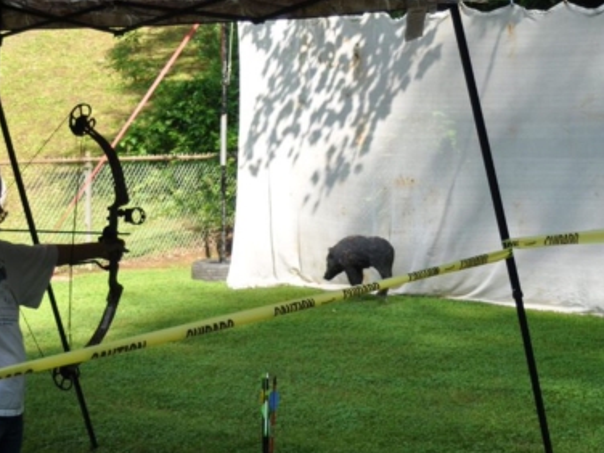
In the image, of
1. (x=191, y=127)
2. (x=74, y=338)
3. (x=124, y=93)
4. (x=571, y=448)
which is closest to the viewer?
(x=571, y=448)

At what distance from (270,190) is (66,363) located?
9.43m

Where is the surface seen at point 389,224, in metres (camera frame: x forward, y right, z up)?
(12.20, 0.87, 0.02)

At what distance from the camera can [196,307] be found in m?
11.6

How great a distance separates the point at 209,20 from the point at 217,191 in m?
10.2

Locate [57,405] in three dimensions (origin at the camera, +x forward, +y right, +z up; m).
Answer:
(7.44, -1.46, -1.07)

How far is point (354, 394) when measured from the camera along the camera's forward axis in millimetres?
7556

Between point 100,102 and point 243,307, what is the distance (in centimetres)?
1459

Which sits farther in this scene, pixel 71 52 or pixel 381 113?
pixel 71 52

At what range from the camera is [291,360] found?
878 centimetres

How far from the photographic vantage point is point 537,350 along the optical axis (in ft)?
29.3

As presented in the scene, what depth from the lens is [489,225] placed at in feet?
37.4

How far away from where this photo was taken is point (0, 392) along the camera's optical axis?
151 inches

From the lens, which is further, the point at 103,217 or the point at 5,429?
the point at 103,217

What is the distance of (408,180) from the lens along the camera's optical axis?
12003mm

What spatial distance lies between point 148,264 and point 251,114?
10.3ft

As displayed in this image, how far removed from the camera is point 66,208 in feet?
53.2

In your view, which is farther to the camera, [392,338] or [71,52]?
[71,52]

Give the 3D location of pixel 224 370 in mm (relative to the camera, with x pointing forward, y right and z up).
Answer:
(8477, -532, -984)

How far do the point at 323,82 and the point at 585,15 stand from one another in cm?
308

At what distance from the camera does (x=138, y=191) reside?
16.5 meters

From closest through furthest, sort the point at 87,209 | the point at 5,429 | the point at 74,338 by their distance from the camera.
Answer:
1. the point at 5,429
2. the point at 74,338
3. the point at 87,209

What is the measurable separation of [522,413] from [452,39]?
5.45 metres
